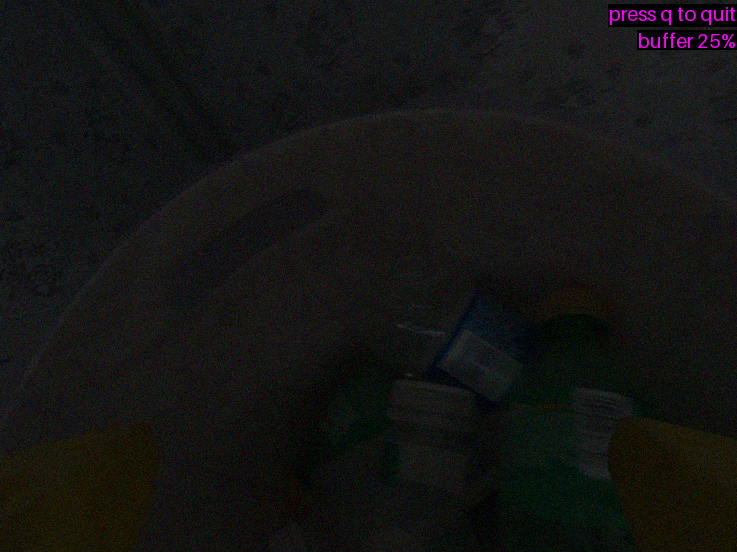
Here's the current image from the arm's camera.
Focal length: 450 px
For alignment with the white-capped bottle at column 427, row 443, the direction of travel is right.
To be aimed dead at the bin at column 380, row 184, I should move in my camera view up.
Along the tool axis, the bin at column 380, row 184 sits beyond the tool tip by 0.140 m.
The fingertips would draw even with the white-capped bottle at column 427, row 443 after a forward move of 0.085 m.
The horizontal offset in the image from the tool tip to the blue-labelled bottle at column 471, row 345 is 0.044 m right.
